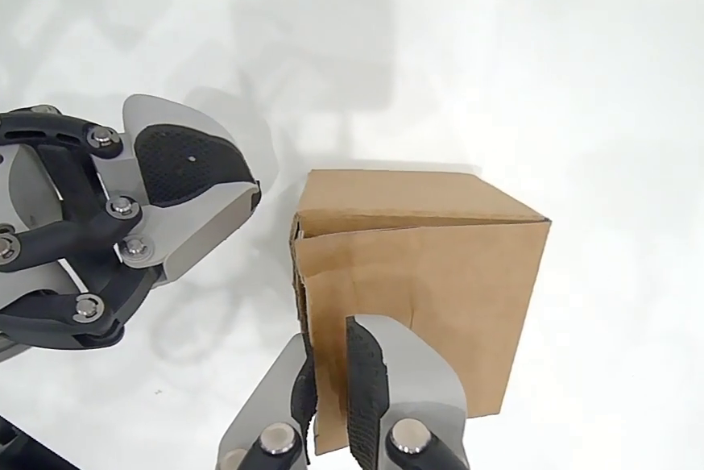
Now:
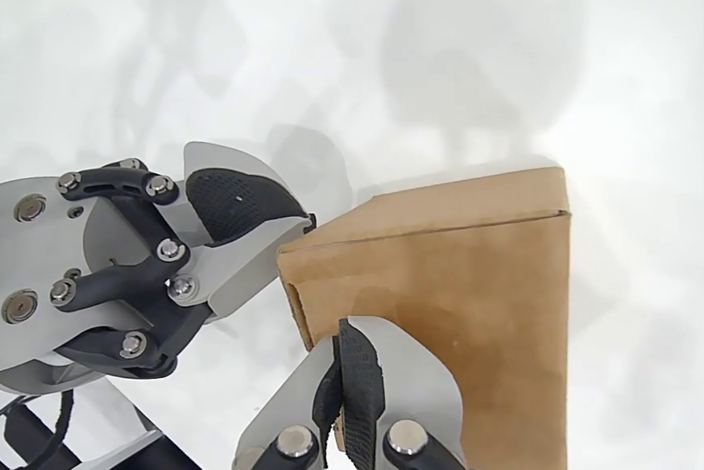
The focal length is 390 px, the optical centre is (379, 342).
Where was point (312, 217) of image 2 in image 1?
[258, 184]
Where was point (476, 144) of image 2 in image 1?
[397, 130]
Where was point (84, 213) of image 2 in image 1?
[4, 162]
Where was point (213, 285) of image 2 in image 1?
[168, 247]
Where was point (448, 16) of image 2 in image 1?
[378, 13]
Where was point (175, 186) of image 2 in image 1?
[119, 139]
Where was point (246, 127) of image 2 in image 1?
[159, 85]
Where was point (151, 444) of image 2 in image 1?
out of view
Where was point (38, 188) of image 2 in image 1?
out of view
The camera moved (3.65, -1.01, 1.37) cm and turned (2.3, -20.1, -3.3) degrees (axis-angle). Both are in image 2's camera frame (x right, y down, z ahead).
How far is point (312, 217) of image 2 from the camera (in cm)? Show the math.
Same point in image 1: (258, 184)
Lens distortion: small
With the camera's turn undone = (258, 184) rotated by (-2.3, 20.1, 3.3) degrees = (407, 205)
Shift in x = 407 − 312 = 95 px
Pixels from centre = 407 − 379 = 28 px
Depth = (focal length × move right − pixels from centre × move ahead) ÷ shift = (390 × 3.65 − 28 × 1.37) ÷ 95 = (1423.5 − 38.36) ÷ 95 = 1385.14 ÷ 95 = 14.6 cm
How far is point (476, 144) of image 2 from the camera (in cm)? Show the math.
Same point in image 1: (397, 130)
Lens distortion: small
With the camera's turn undone = (397, 130) rotated by (-2.3, 20.1, 3.3) degrees = (554, 138)
Shift in x = 554 − 476 = 78 px
Pixels from centre = 554 − 379 = 175 px
Depth = (focal length × move right − pixels from centre × move ahead) ÷ shift = (390 × 3.65 − 175 × 1.37) ÷ 78 = (1423.5 − 239.75) ÷ 78 = 1183.75 ÷ 78 = 15.2 cm
